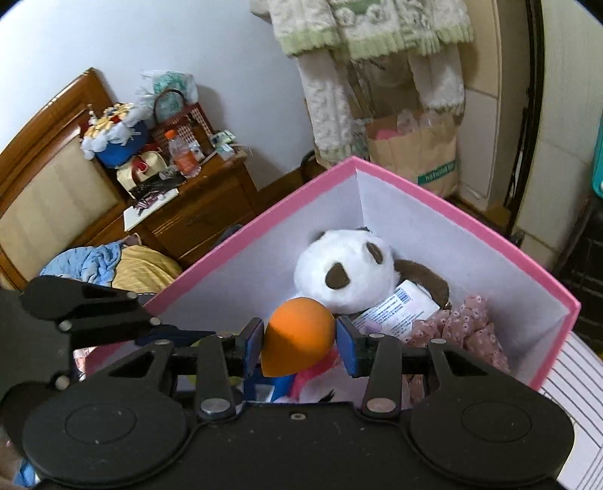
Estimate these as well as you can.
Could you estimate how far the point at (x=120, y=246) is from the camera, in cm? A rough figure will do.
approximately 82 centimeters
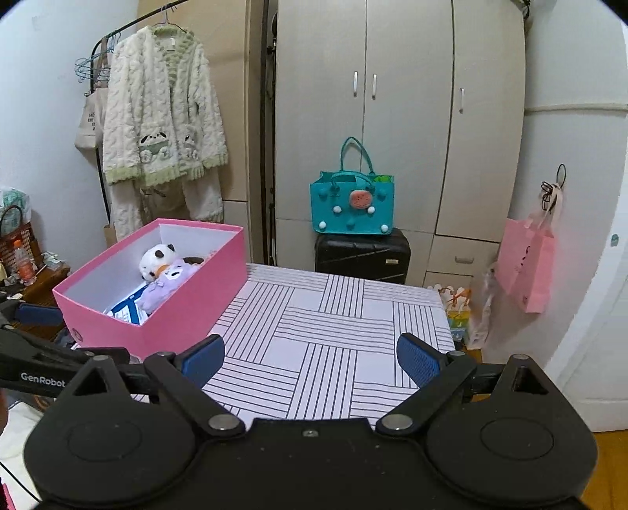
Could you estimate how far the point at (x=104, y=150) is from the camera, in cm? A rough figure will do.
approximately 70 centimeters
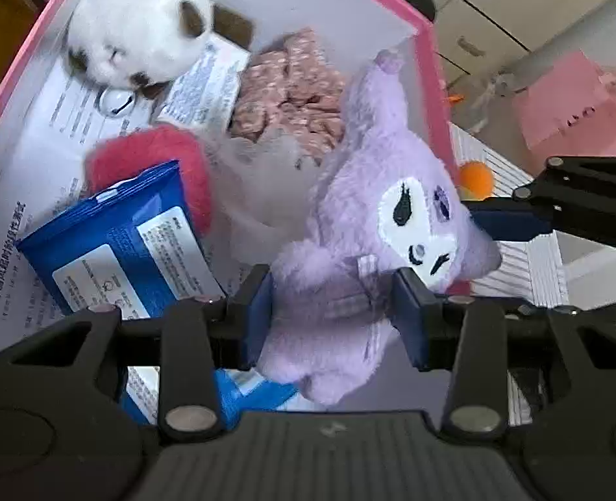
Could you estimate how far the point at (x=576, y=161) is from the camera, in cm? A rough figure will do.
approximately 19 centimeters
